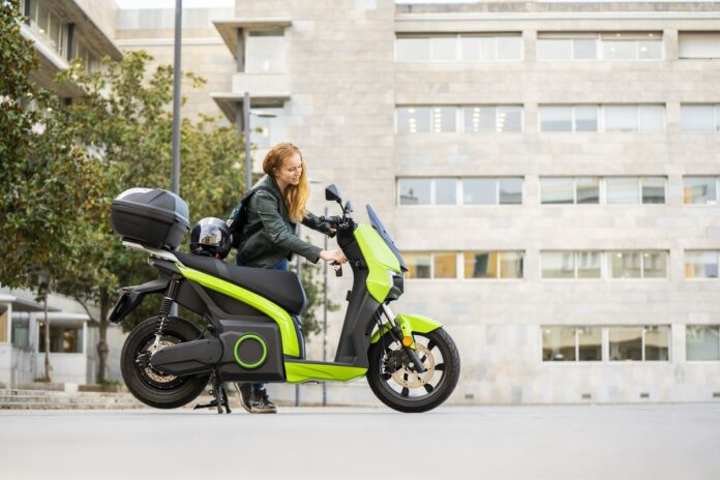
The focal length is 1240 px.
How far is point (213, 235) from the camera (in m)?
7.902
